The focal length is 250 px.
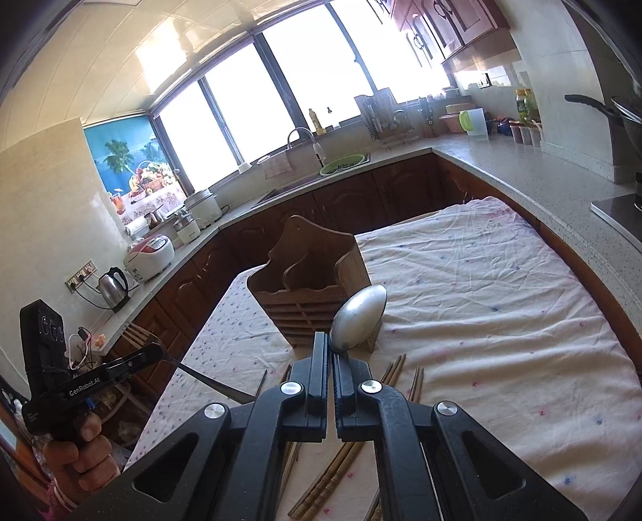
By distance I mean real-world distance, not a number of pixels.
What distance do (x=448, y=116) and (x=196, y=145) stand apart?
2.193 metres

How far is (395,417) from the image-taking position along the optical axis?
0.064m

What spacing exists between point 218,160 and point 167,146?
25.50 inches

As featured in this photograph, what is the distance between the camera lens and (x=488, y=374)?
0.213 meters

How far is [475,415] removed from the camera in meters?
0.185

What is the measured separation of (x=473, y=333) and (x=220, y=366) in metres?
0.421

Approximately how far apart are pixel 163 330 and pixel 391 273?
112.5 cm

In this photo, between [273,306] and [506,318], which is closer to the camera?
[506,318]

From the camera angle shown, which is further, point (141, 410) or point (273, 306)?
point (141, 410)

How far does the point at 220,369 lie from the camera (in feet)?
1.331

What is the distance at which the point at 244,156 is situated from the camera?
1982 mm

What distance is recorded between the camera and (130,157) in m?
1.491

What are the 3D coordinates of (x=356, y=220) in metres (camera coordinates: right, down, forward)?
(0.171, -0.317, 1.397)

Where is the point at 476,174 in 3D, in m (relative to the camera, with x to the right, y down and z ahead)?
(0.455, -0.306, 0.601)

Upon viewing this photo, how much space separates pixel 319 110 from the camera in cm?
164.0

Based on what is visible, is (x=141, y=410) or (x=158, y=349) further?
(x=141, y=410)

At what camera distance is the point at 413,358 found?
0.920ft
